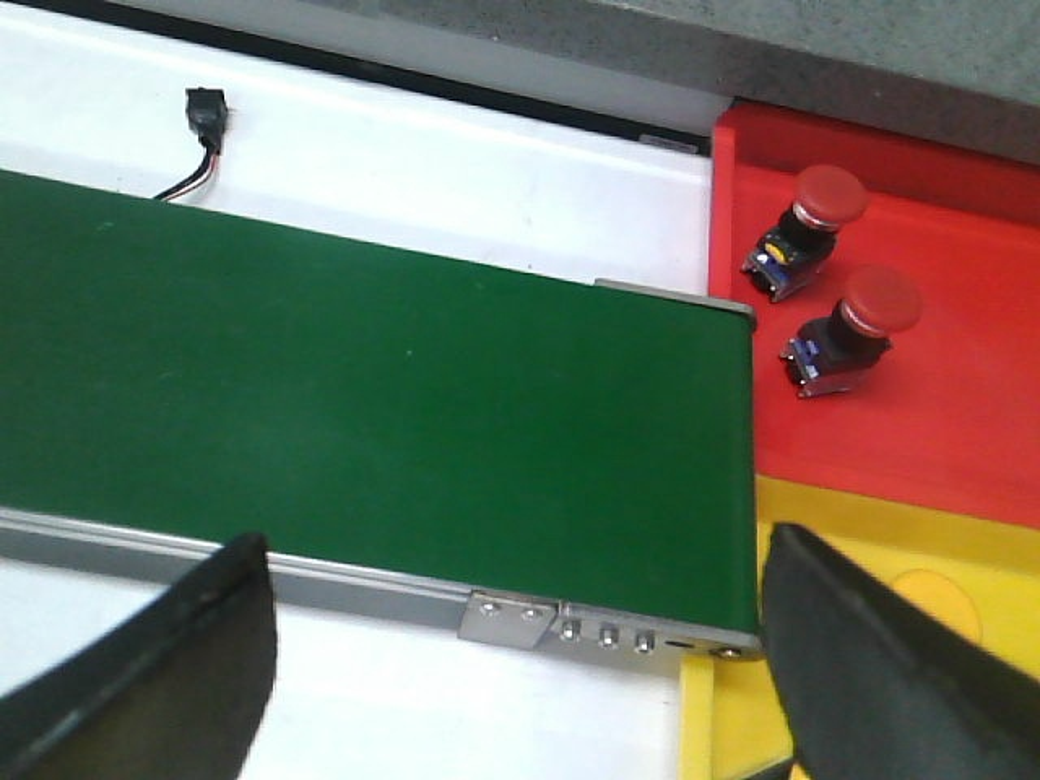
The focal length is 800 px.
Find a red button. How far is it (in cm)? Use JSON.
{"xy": [829, 190], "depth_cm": 41.0}
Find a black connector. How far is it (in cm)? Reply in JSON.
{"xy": [207, 109], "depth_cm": 46.2}
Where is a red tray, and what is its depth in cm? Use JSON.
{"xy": [936, 431], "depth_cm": 43.7}
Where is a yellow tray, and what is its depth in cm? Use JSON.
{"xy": [969, 569], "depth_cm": 39.7}
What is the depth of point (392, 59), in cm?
50.7
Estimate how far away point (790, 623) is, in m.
0.104
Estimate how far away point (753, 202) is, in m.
0.505
